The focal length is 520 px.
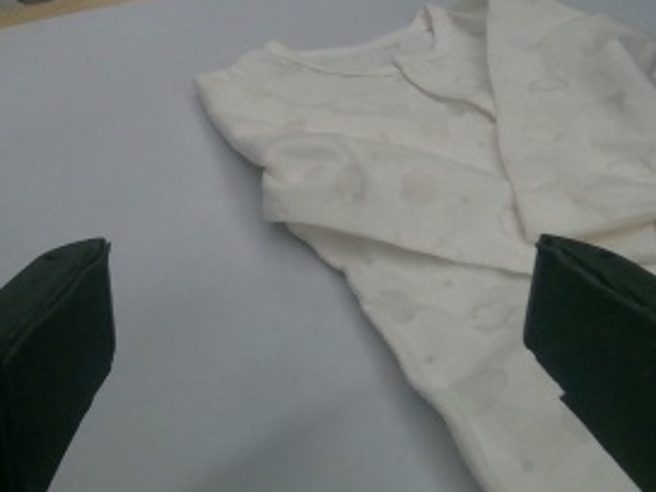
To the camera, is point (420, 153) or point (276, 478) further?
point (420, 153)

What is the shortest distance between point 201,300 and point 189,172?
71mm

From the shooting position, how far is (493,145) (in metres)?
0.245

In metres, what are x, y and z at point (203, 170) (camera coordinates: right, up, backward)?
(-0.054, 0.033, -0.221)

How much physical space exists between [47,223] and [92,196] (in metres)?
0.021

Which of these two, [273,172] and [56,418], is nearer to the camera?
[56,418]

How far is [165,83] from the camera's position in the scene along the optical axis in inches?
10.80

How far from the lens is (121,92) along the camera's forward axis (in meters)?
0.265

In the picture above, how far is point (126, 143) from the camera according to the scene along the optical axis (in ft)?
0.759

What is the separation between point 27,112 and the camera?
0.803 feet

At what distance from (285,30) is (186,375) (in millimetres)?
256

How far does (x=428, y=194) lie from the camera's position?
0.205 metres

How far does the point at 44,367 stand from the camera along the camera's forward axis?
0.067 meters

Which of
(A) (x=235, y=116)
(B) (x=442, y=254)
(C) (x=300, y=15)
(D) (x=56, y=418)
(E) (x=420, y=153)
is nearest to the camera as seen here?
(D) (x=56, y=418)

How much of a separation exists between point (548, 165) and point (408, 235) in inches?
3.32

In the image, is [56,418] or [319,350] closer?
[56,418]

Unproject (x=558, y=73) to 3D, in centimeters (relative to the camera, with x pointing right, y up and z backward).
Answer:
(12.7, 9.6, -30.4)

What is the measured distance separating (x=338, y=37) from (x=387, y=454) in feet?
0.873

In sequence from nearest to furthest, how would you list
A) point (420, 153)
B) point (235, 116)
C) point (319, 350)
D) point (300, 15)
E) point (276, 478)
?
point (276, 478) < point (319, 350) < point (420, 153) < point (235, 116) < point (300, 15)

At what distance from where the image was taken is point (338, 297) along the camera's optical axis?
0.178 meters

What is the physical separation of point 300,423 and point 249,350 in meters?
0.027

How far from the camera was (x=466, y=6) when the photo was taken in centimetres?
37.4

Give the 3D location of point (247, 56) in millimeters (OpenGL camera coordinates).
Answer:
(-45, 106, -285)
